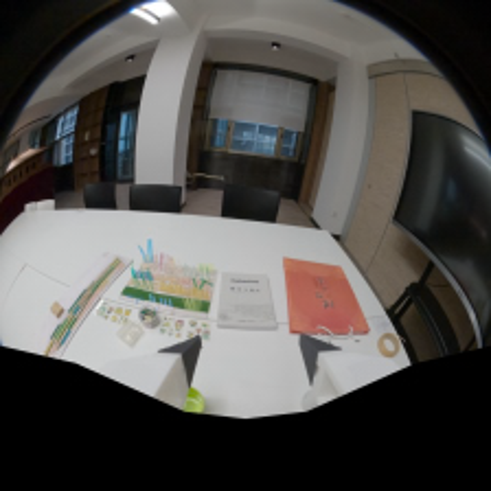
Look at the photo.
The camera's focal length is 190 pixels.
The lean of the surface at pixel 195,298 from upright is 84°.
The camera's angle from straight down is 59°.
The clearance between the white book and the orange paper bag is 3.9 cm.
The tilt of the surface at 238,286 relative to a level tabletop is 3°.
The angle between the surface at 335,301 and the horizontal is 1°.
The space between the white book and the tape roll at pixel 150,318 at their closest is 16.5 cm.
